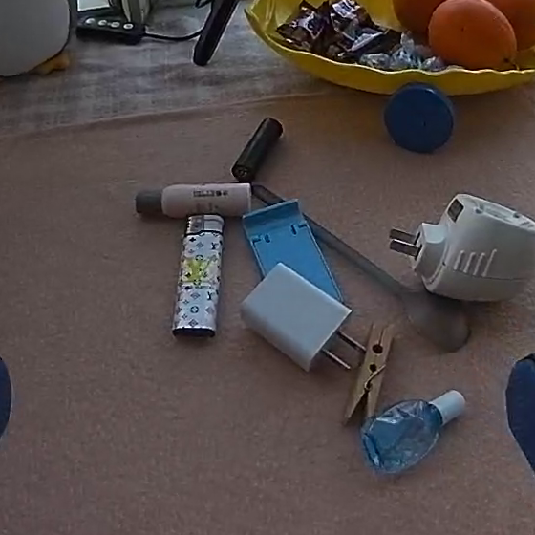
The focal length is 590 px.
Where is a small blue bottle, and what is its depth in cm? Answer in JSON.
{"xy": [399, 436], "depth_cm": 24.4}
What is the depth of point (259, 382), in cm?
28.7
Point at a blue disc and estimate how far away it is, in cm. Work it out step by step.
Position in the image: (421, 117)
Endpoints: (387, 103), (452, 132)
Apparent span = √((452 − 387)² + (132 − 103)²) = 71 px
Real span ≈ 5.0 cm
Depth = focal length × real span ÷ apparent span = 590 × 5.0 ÷ 71 = 41.5 cm
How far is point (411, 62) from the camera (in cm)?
42.9
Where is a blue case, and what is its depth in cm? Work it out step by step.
Position in the image: (278, 233)
Endpoints: (261, 272), (319, 245)
Apparent span = √((319 − 261)² + (272 − 245)²) = 64 px
Real span ≈ 3.8 cm
Depth = focal length × real span ÷ apparent span = 590 × 3.8 ÷ 64 = 35.0 cm
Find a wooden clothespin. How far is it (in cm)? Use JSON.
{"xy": [378, 340], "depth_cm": 29.0}
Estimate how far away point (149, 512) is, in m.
0.237
